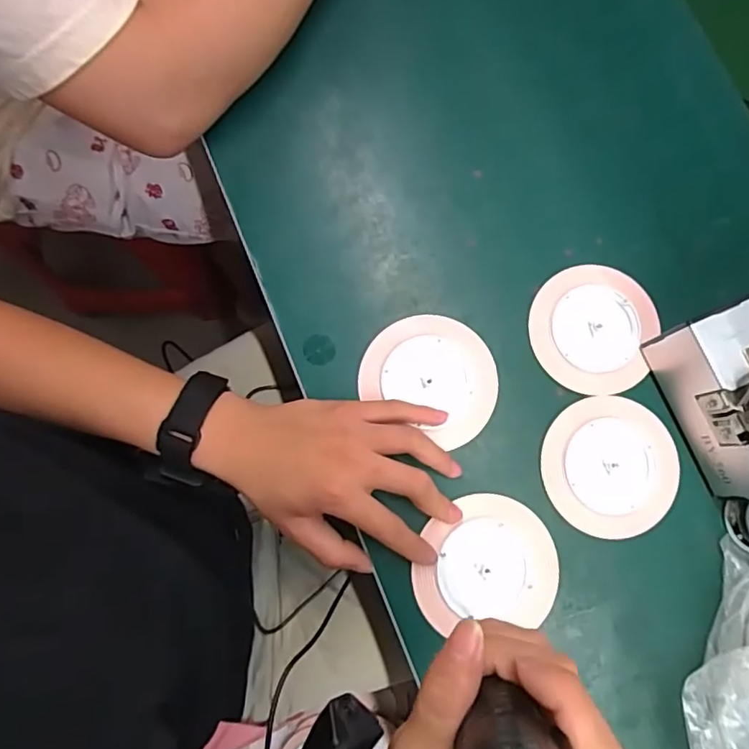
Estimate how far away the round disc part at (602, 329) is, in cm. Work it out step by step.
Edges: (528, 329), (660, 329)
True size ≈ 10.3 cm
Apparent size = 660 - 528 = 132 px
Focal length ≈ 560 px
Depth = focal length × true size / apparent size = 560 × 10.3 / 132 = 43.7 cm
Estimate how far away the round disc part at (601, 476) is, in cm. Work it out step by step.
Edges: (609, 395), (609, 540)
True size ≈ 10.7 cm
Apparent size = 540 - 395 = 145 px
Depth = focal length × true size / apparent size = 560 × 10.7 / 145 = 41.3 cm
